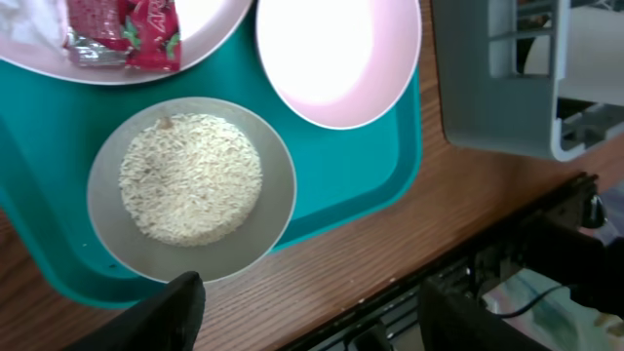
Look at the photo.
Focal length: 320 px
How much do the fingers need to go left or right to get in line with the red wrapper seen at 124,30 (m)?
Left 0.097 m.
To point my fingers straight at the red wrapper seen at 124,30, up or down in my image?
Up.
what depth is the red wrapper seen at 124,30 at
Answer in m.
0.162 m.
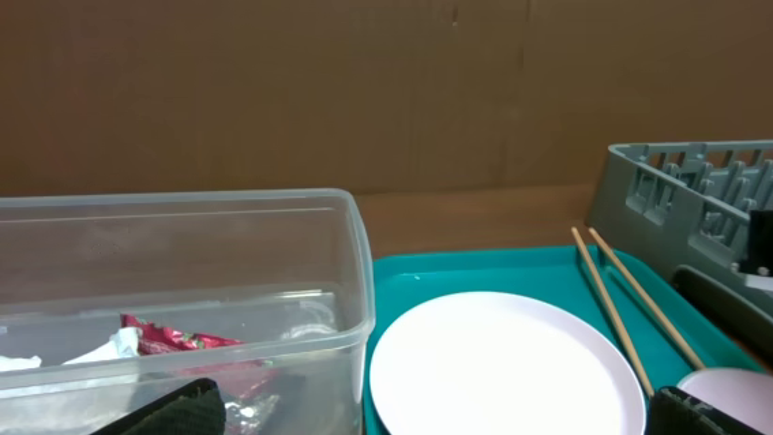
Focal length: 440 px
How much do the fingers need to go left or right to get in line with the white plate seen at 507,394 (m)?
Right 0.050 m.
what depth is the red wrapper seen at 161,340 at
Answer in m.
0.278 m.
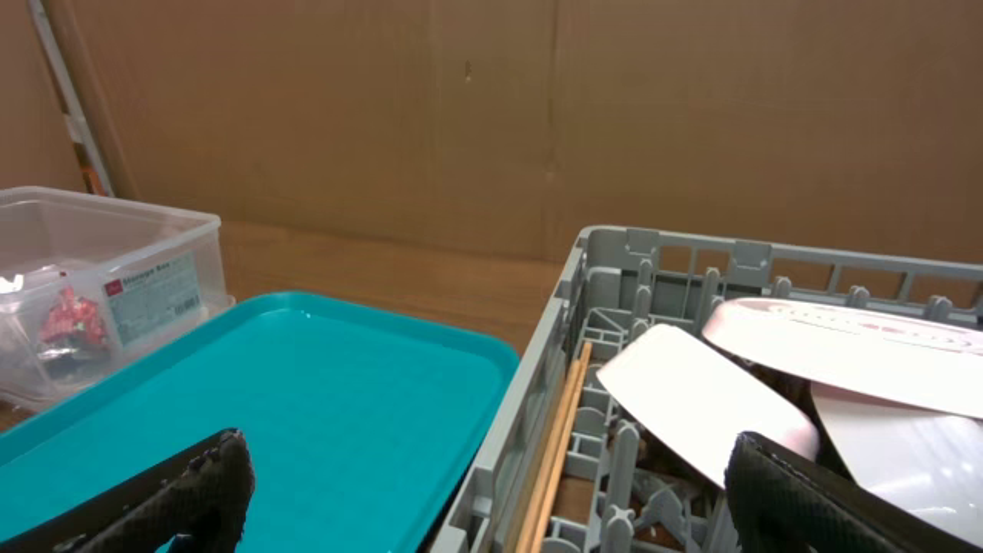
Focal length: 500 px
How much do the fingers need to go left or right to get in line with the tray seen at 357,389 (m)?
Left 0.110 m.
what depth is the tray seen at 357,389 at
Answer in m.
0.412 m.
